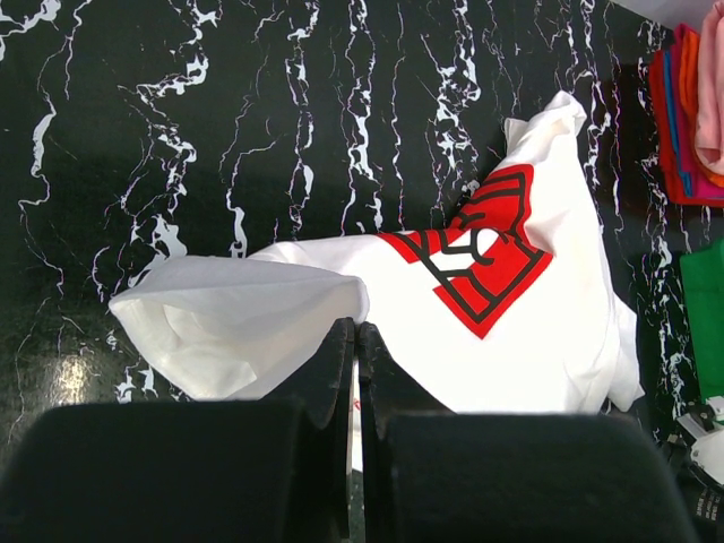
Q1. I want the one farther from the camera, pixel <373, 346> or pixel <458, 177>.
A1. pixel <458, 177>

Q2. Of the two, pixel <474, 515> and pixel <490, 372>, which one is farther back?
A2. pixel <490, 372>

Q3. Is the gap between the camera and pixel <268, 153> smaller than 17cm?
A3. No.

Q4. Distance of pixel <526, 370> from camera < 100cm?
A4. Yes.

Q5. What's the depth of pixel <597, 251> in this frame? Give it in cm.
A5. 46.3

